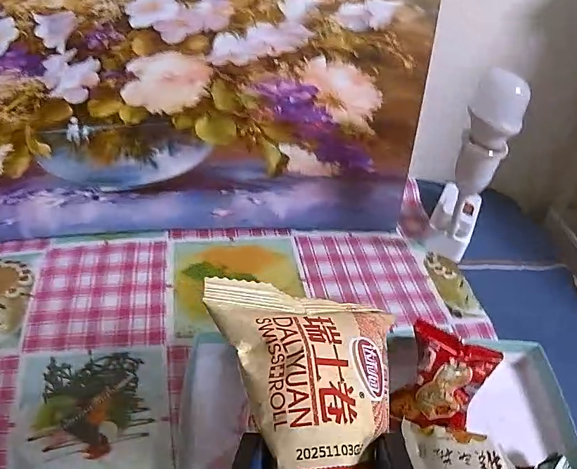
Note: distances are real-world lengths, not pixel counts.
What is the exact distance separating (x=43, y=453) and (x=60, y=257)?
193 millimetres

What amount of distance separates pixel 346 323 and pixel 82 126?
1.097ft

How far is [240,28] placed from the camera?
1.135 feet

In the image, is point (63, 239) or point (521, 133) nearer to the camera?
point (63, 239)

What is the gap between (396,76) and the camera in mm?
386

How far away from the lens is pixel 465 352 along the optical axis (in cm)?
27.0

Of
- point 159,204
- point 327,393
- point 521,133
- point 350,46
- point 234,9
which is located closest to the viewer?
point 327,393

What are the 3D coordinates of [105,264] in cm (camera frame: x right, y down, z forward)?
(-16.6, 2.1, 36.8)

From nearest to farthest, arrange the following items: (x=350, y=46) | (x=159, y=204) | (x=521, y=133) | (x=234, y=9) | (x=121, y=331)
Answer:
(x=121, y=331), (x=234, y=9), (x=350, y=46), (x=159, y=204), (x=521, y=133)

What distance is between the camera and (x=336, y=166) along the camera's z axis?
0.416 m

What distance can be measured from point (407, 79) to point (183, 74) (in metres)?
0.205

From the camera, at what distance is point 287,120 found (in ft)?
1.274

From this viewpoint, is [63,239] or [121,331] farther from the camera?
[63,239]

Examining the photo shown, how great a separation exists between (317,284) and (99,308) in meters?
0.189

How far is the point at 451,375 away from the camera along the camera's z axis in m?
0.258

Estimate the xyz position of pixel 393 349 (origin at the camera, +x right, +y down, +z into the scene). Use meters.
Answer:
(0.080, 0.086, 0.311)

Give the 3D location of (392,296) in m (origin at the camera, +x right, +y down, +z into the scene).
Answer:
(0.094, 0.055, 0.381)

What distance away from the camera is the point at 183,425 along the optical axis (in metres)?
0.239

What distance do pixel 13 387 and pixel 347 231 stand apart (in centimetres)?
34.4

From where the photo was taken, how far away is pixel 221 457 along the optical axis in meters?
0.233

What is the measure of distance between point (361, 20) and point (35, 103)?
29.8 cm

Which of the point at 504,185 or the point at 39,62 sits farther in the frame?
the point at 504,185

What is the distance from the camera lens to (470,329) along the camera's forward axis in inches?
14.24
